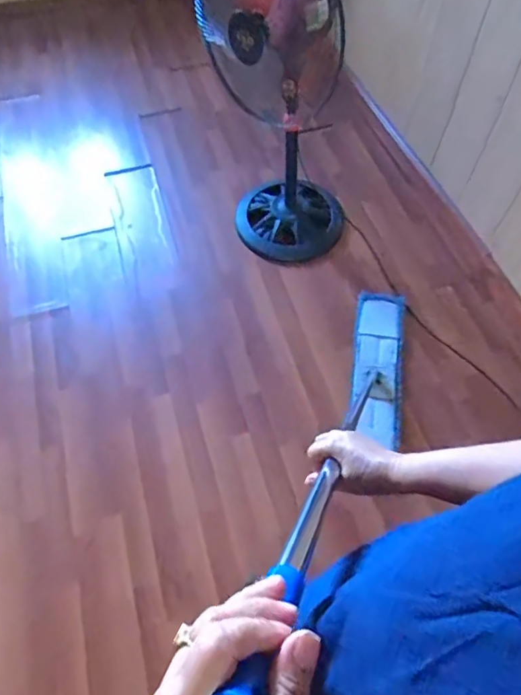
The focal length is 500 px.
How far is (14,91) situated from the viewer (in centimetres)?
207.9

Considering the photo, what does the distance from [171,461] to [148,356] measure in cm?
34.6

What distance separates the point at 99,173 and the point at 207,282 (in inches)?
27.06

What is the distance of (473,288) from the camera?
159.4 cm

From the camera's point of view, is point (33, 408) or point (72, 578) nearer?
point (72, 578)

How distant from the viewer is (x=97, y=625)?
114.2 cm

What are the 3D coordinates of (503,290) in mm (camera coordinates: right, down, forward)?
(748, -178, 1574)

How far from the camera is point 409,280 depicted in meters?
1.693

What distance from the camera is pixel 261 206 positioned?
1721 millimetres

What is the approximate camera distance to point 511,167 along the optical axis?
139.5 centimetres

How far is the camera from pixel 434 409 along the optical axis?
1.455 metres

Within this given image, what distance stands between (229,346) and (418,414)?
58.3cm

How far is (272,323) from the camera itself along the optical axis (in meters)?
1.511

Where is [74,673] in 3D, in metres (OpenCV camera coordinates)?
(-0.405, 0.709, 1.102)

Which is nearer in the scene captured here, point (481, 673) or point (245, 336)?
point (481, 673)

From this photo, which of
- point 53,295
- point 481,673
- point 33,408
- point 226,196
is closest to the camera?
point 481,673

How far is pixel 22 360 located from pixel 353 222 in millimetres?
1177

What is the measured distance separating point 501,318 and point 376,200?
595mm

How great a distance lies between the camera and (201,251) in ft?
5.430

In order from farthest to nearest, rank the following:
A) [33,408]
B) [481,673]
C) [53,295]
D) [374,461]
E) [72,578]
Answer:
[53,295] → [33,408] → [72,578] → [374,461] → [481,673]

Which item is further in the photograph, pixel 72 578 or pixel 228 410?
pixel 228 410

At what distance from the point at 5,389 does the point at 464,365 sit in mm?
1344

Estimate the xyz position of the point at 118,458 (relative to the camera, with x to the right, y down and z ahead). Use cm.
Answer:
(-37.5, 29.2, 132.6)
